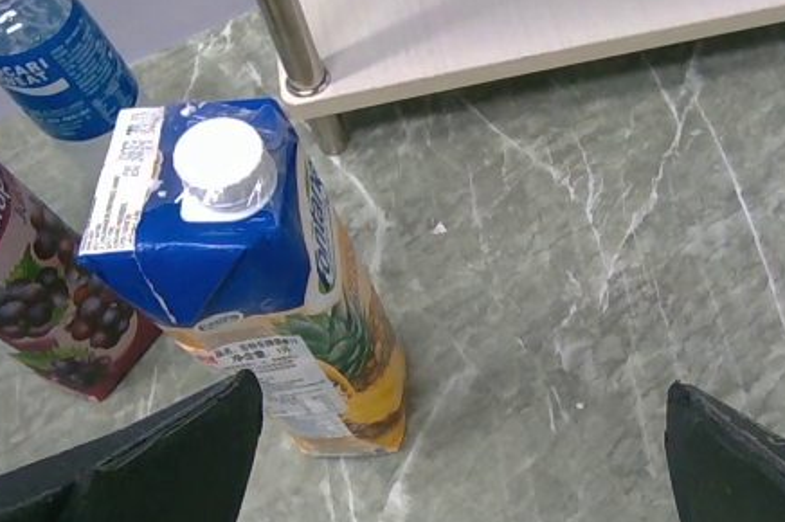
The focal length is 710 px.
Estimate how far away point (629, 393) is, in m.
0.432
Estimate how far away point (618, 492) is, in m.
0.405
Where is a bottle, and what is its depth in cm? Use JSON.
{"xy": [29, 29], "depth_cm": 36.8}
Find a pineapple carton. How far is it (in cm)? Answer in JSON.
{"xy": [216, 234], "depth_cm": 22.7}
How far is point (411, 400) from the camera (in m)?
0.438
